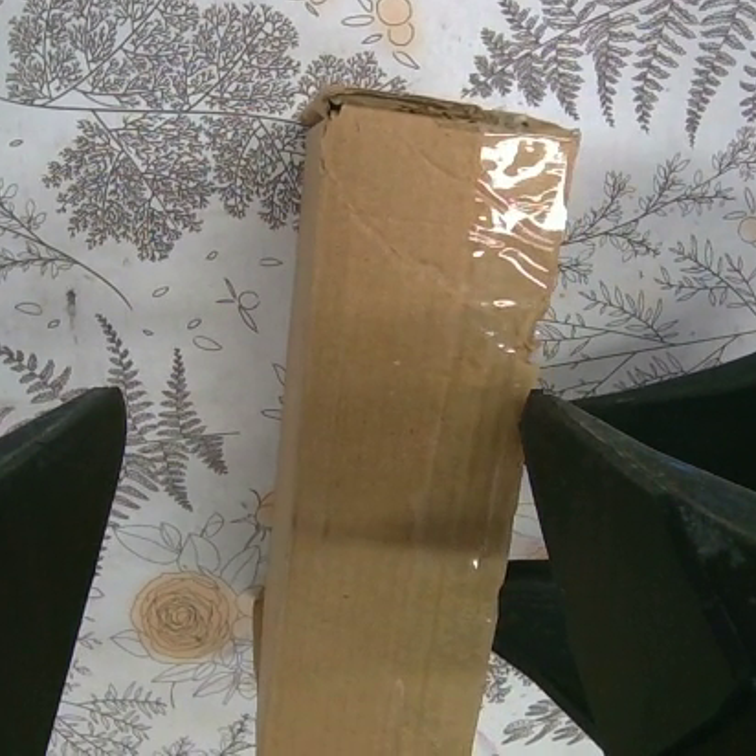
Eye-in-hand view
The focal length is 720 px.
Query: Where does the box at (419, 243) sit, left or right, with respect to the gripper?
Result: Right.
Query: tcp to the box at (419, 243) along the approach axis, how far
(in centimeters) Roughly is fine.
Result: Approximately 3 cm.
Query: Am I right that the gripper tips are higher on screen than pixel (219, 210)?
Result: No.
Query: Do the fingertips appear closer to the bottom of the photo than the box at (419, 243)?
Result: Yes.
